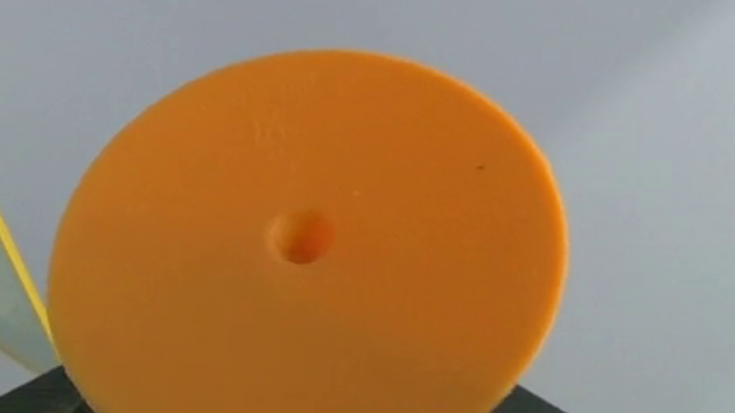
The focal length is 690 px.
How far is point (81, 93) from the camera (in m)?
0.705
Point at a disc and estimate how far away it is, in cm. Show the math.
Pixel: (305, 279)
Opposite edges: (51, 269), (564, 269)
Span in pixels = 564 - 51 = 513 px
Actual span ≈ 6.1 cm
Depth = focal length · actual span / span in pixels = 690 · 6.1 / 513 = 8.2 cm
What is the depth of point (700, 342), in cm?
67.1
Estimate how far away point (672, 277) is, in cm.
67.0
